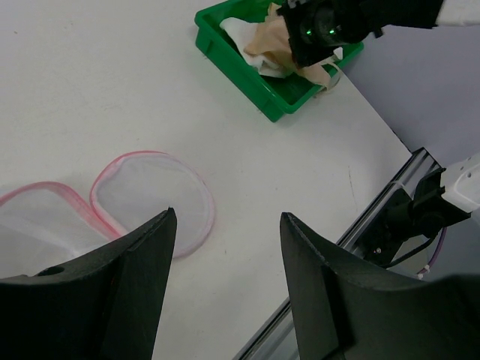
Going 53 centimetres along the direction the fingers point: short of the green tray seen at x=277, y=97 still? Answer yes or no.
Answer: No.
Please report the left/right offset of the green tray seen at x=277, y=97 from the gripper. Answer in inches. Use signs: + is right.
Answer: +2.7
